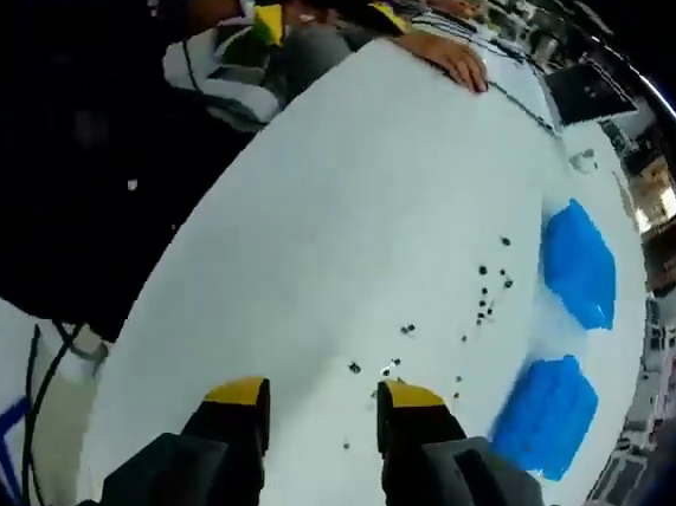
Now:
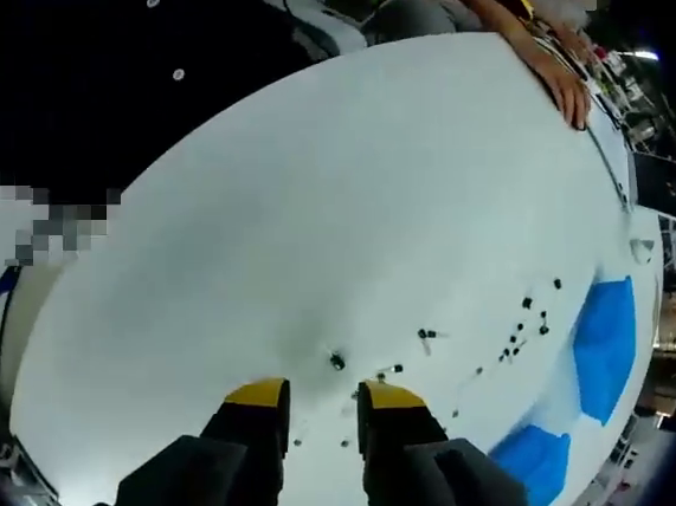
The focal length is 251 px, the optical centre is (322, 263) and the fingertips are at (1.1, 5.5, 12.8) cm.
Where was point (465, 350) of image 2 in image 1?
[444, 327]
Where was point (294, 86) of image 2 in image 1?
[243, 162]
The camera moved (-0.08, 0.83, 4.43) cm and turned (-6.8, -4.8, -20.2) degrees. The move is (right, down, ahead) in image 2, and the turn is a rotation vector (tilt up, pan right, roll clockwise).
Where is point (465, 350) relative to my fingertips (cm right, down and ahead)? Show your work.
Match in image 1: (444, 327)
Lens distortion: too large to triangulate
Depth by eye: about 14.4 cm
Right of the camera: about 9.8 cm
Down from the camera: about 5.9 cm
Offset = (right, down, depth) - fingertips = (9.8, 5.9, 14.4) - (1.1, 5.5, 12.8) = (8.7, 0.4, 1.6) cm
Would closing now pinch that exact spot? no
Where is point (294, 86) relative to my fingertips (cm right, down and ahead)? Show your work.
Match in image 1: (243, 162)
Lens distortion: too large to triangulate
Depth by eye: about 15.5 cm
Right of the camera: about -2.2 cm
Down from the camera: about -13.5 cm
Offset = (right, down, depth) - fingertips = (-2.2, -13.5, 15.5) - (1.1, 5.5, 12.8) = (-3.3, -19.0, 2.7) cm
Would closing now pinch that exact spot? no
